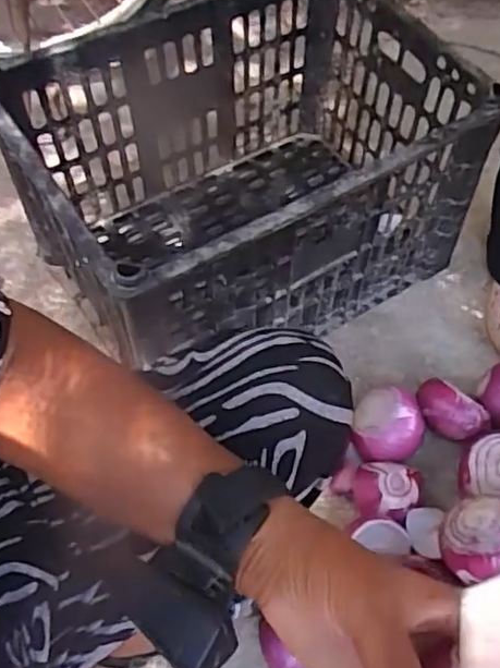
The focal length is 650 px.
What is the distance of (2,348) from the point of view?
33.2 centimetres

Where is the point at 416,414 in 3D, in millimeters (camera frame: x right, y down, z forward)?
(185, 90, 711)

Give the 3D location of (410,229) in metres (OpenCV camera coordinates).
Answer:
(0.200, -0.130, 0.807)

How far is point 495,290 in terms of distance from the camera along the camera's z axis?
0.868 m

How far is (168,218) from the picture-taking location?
92.7 cm

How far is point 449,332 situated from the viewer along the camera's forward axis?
2.813 feet

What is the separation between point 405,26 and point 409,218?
218 millimetres

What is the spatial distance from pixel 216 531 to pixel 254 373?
0.103m

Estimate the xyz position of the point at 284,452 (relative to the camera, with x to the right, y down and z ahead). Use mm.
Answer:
(20, 68, 372)

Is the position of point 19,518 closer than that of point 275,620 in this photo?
No

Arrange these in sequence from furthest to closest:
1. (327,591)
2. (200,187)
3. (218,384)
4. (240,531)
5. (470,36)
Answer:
(470,36), (200,187), (218,384), (240,531), (327,591)

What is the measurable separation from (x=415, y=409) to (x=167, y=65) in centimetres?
50.1

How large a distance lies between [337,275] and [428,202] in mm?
141

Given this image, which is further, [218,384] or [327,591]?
[218,384]

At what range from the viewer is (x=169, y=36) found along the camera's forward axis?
0.762 m

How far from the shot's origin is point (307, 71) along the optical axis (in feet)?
3.057

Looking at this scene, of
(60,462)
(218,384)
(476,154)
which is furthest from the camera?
(476,154)

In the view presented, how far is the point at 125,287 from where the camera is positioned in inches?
21.75

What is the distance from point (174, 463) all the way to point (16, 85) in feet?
1.790

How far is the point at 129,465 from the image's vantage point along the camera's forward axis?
32.9cm

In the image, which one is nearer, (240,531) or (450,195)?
(240,531)

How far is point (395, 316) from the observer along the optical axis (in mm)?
876

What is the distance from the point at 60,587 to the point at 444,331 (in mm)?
617
